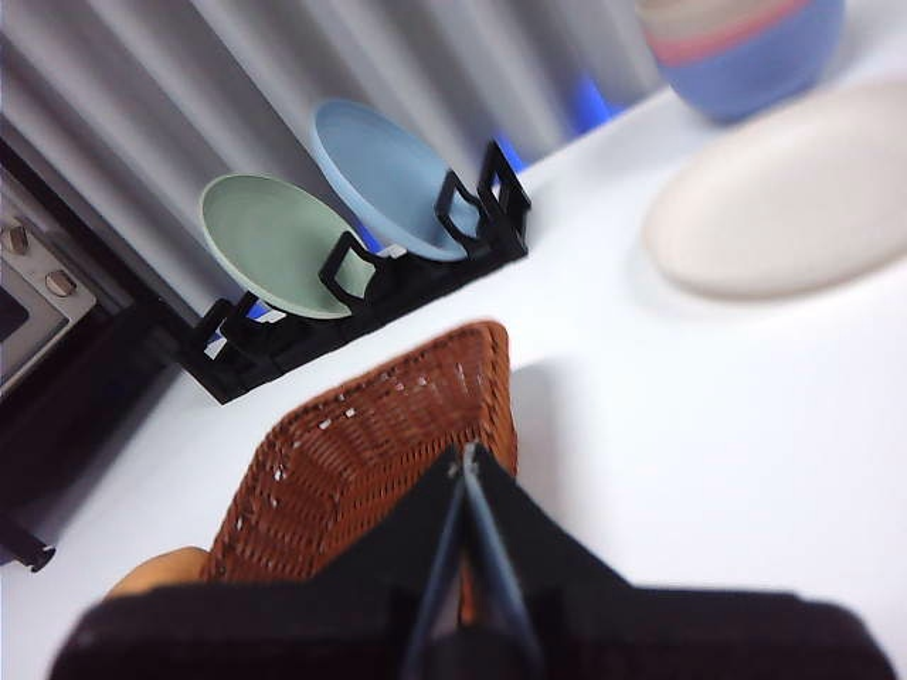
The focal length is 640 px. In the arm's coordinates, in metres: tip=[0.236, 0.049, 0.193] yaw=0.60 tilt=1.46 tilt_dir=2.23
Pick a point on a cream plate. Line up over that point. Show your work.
Cream plate: pixel (781, 207)
Spot straight below the gripper: below the image
Gap right in the image ≈ 0.166 m
Gap up in the image ≈ 0.323 m
Image right, in the arm's axes = (cos(yaw), sin(yaw)) = (cos(0.60), sin(0.60)) = (0.825, 0.565)
Image up, in the arm's axes = (-sin(yaw), cos(yaw)) = (-0.565, 0.825)
Move = gap right * image right + gap up * image up = 0.166 * (0.825, 0.565) + 0.323 * (-0.565, 0.825) = (-0.046, 0.360) m
Target = tip + move = (0.236, 0.049) + (-0.046, 0.360) = (0.190, 0.409) m
Length of the move = sqrt((-0.046)^2 + 0.360^2) = 0.363 m
Already lined up (within 0.02 m)? 0.363 >= 0.02, so no
